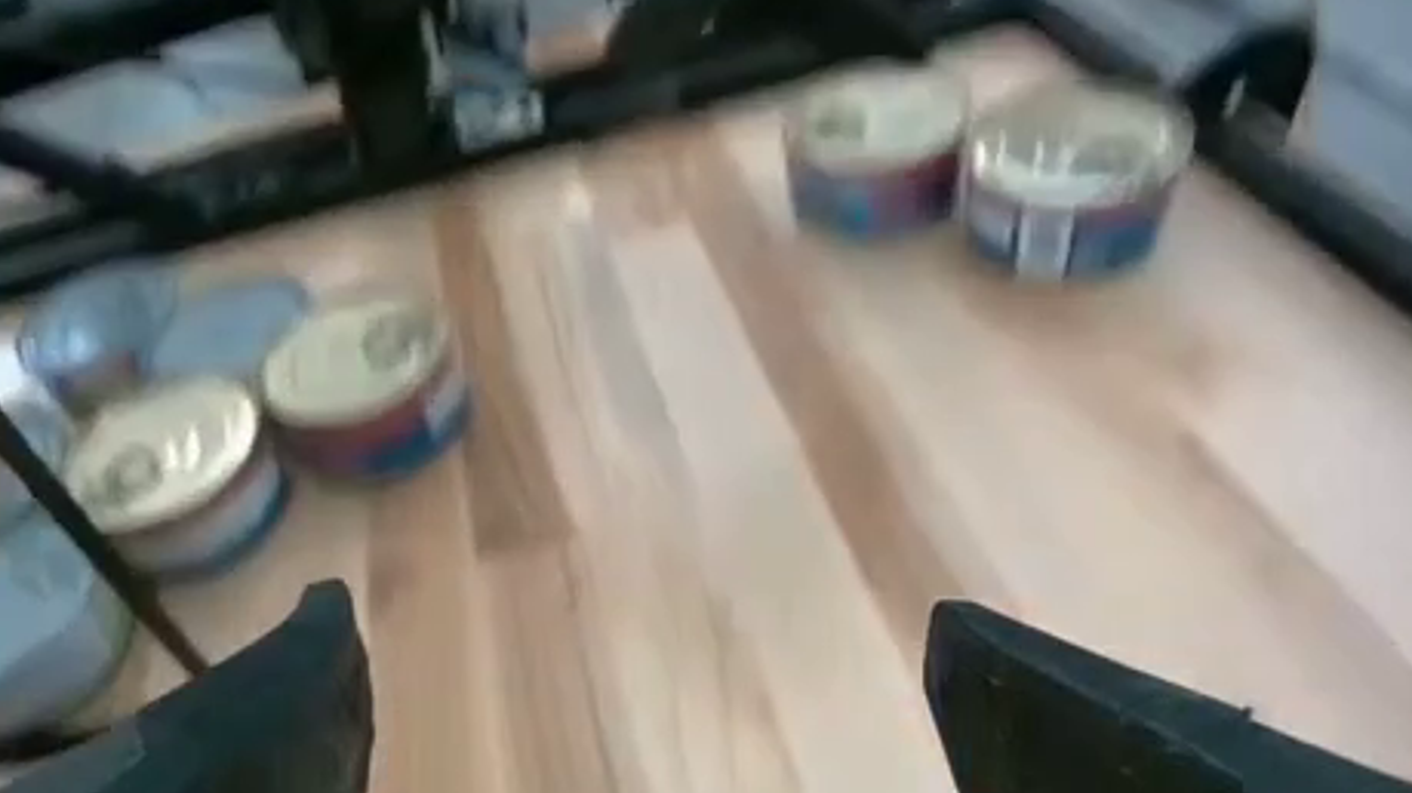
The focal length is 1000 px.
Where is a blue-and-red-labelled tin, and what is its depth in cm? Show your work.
Position in the image: (878, 127)
Edges: (785, 153), (958, 153)
Size in the image = 958 - 785 = 173 px
True size ≈ 7.6 cm
Distance from the camera = focal length * true size / size in the image = 1000 * 7.6 / 173 = 43.9 cm
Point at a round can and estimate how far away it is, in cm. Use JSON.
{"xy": [1078, 155], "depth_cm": 41.0}
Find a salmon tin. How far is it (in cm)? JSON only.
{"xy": [173, 471], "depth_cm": 38.9}
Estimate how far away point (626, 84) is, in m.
0.593
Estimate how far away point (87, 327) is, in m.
0.486
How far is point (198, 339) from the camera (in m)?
0.467
